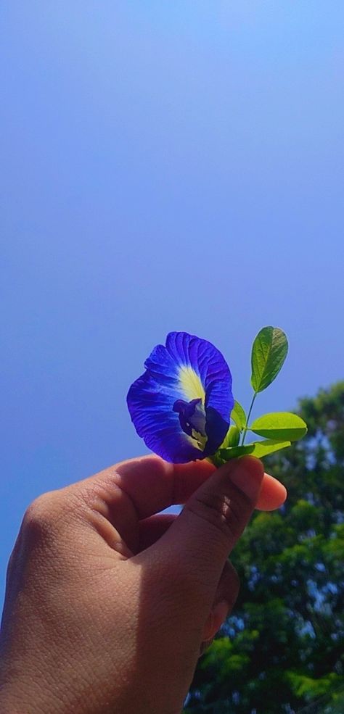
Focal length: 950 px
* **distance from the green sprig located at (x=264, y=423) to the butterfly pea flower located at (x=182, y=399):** 30 mm
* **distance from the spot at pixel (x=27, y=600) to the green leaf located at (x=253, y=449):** 92 mm
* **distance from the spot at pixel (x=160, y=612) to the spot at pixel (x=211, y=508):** 40 mm
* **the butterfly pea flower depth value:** 336 mm
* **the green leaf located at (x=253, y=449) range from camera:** 330 mm
